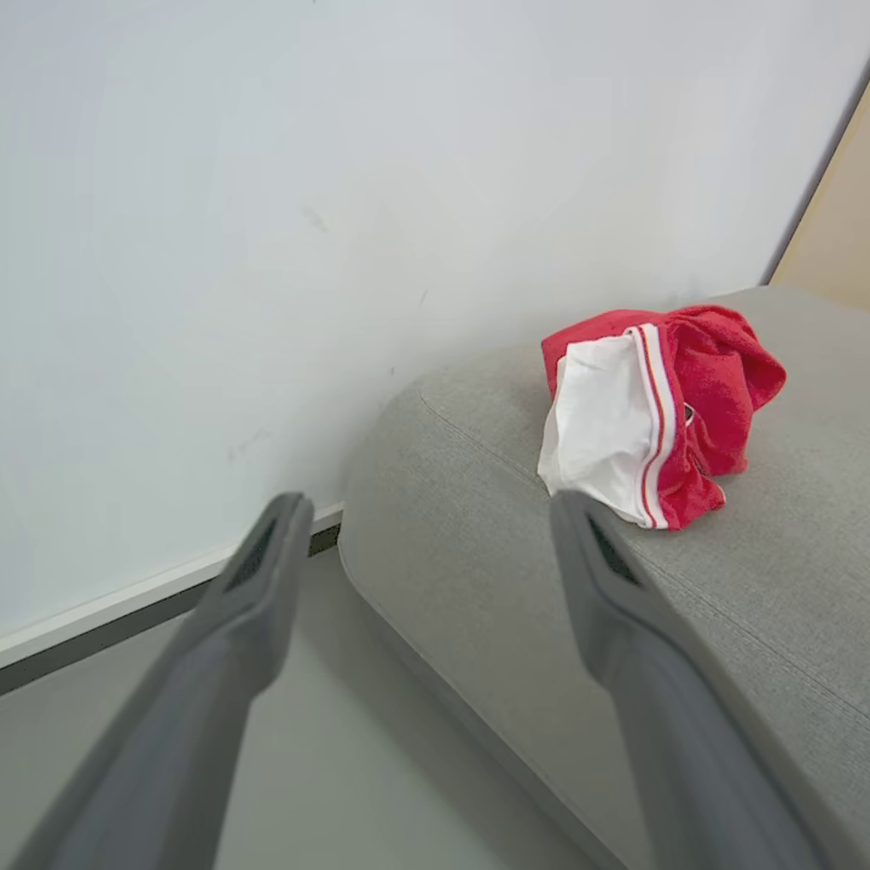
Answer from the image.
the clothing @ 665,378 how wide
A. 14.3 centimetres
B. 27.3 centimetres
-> A. 14.3 centimetres
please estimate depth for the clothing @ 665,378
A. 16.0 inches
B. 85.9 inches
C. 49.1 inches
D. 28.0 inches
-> A. 16.0 inches
